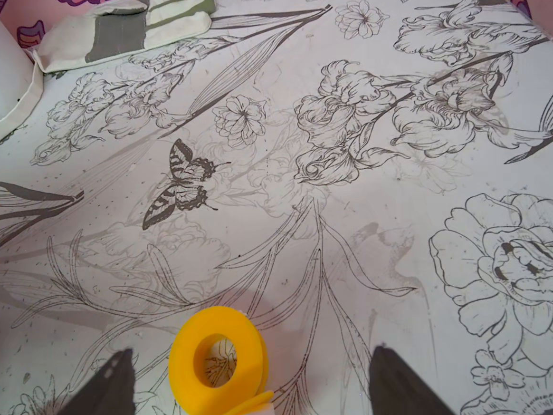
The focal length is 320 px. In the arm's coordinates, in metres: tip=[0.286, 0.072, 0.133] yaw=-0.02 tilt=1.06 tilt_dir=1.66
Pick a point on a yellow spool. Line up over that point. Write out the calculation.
Yellow spool: at (217, 323)
Going straight down, the gripper lands at: (292, 393)
Offset right in the image ≈ -0.044 m
Offset up in the image ≈ 0.034 m
Image right, in the arm's axes = (cos(yaw), sin(yaw)) = (cos(-0.02), sin(-0.02)) = (1.000, -0.020)
Image up, in the arm's axes = (-sin(yaw), cos(yaw)) = (0.020, 1.000)
Move = offset right · image right + offset up · image up = -0.044 · (1.000, -0.020) + 0.034 · (0.020, 1.000) = (-0.043, 0.035) m
New position = tip + move = (0.286, 0.072) + (-0.043, 0.035) = (0.243, 0.107) m
Distance to move = √((-0.043)² + 0.035²) = 0.055 m
Lined up before moving (within 0.02 m)? 0.055 ≥ 0.02, so no
